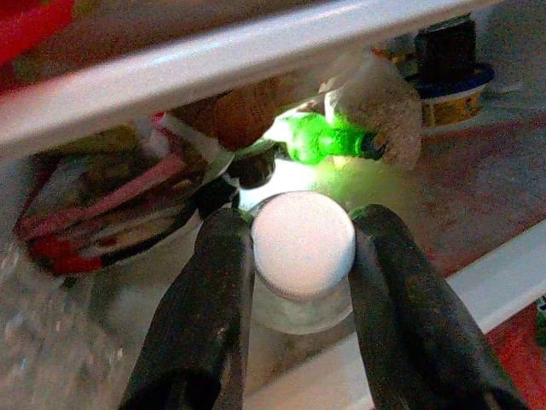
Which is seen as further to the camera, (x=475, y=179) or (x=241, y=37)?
(x=475, y=179)

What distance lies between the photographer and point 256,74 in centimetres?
8.0

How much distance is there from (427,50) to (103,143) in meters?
0.402

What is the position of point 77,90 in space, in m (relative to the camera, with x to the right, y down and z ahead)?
(-0.037, -0.021, 0.065)

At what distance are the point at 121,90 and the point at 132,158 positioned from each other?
313 millimetres

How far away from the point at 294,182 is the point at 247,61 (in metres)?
0.350

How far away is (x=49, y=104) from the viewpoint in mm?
64

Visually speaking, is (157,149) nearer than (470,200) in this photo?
No

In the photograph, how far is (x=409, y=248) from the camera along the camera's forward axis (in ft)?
0.246

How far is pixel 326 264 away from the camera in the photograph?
0.088m

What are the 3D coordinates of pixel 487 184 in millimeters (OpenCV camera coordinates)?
(190, -19, 310)

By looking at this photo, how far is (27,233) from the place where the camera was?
11.95 inches

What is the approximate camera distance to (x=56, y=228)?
0.310 m

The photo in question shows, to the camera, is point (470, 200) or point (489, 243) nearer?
point (489, 243)

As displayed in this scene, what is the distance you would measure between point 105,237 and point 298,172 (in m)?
0.237

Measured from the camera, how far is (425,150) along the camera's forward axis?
40.3 centimetres

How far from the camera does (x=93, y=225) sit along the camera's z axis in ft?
1.042

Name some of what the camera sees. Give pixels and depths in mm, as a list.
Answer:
- white cap (303, 243): 90 mm
